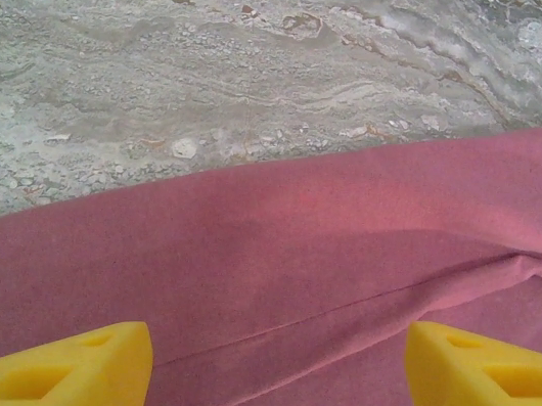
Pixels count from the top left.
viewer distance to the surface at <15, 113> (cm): 17.1
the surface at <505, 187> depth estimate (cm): 19.5
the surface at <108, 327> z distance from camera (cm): 8.6
